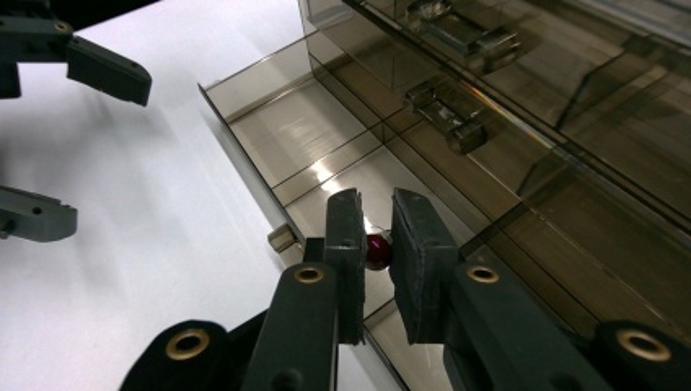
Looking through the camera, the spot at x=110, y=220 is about seven inches away.
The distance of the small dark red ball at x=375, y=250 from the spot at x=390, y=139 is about four inches.
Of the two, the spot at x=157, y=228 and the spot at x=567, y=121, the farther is the spot at x=157, y=228.
